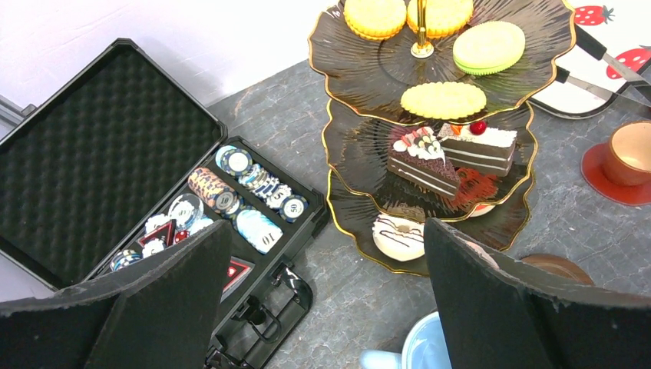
[request] How far is it from point [380, 281] over to the white donut at [398, 237]? I need it in cm.
[reply] Around 6.8 centimetres.
[request] What is the distance between the camera and the white donut at [398, 237]? I need it in cm.
[reply] Around 37.7 centimetres.
[request] Let me know the depth of point [453, 155]. I need it in cm.
[reply] Around 31.0 centimetres.
[request] Is point [63, 279] less than 30 centimetres away from where the picture was taken?
[reply] Nope.
[request] what's the gap in depth from point [341, 70] to point [527, 114]
I need it in cm.
[reply] Around 7.8 centimetres.
